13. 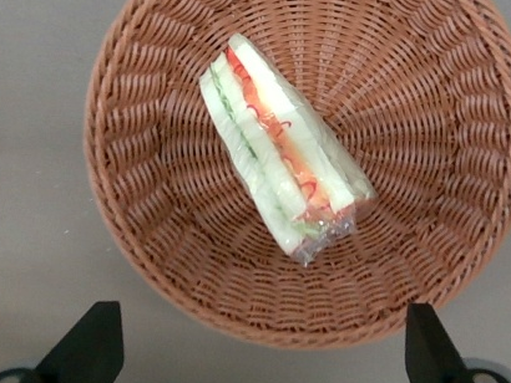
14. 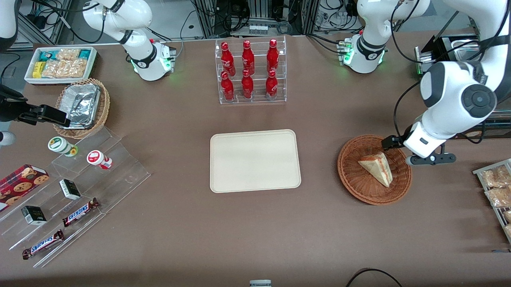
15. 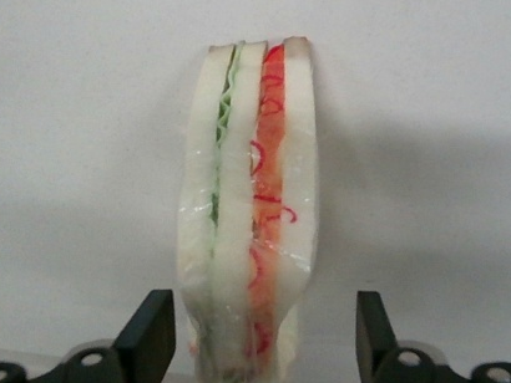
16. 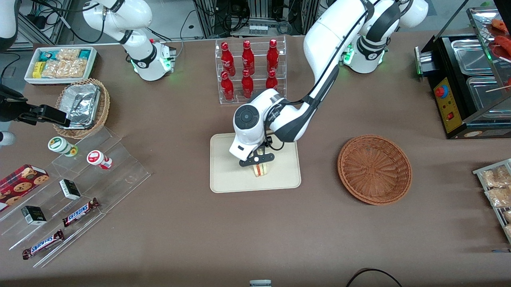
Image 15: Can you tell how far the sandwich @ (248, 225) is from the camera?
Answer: 17.4 centimeters
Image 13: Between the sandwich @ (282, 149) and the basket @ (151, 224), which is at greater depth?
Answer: the basket
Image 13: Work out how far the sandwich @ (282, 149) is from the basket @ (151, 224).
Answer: 13.7 centimeters
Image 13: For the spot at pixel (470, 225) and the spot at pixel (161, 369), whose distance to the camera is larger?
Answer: the spot at pixel (161, 369)
